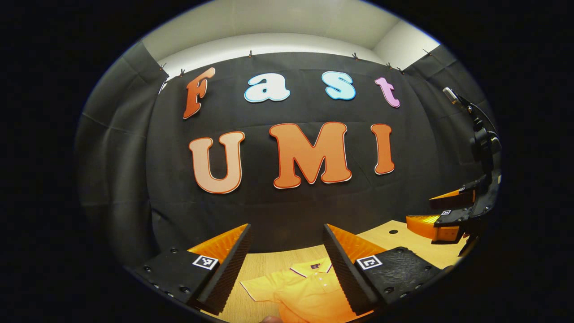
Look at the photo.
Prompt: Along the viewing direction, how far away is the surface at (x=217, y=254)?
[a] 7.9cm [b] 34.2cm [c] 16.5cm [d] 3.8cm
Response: [a] 7.9cm

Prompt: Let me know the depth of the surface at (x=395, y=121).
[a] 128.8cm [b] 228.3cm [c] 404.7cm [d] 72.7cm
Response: [d] 72.7cm

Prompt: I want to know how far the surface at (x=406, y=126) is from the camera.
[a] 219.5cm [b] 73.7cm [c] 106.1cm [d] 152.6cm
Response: [b] 73.7cm

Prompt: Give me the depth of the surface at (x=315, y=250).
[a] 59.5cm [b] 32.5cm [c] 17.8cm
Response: [a] 59.5cm

